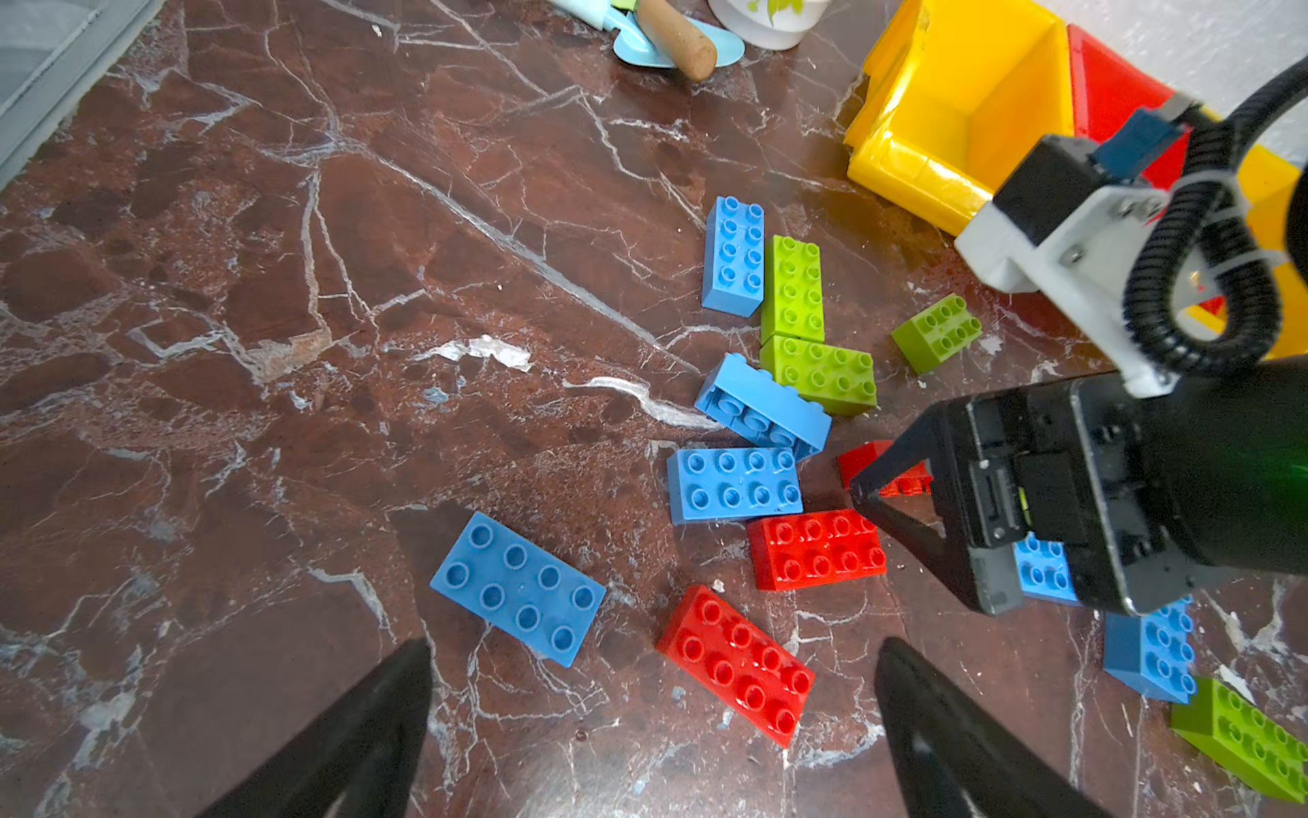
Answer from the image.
Question: Which way across the photo must the red lego @ x=715, y=645 be dragged so that it reaches the blue brick @ x=501, y=577? Answer right or left.
Answer: Left

Question: The red lego @ x=715, y=645 wider than 5.7 centimeters? Reply YES or NO.
Answer: NO

Question: To reach the blue brick @ x=501, y=577, which way would the blue lego @ x=724, y=484 need to slide across the image, right or left?
Answer: Left

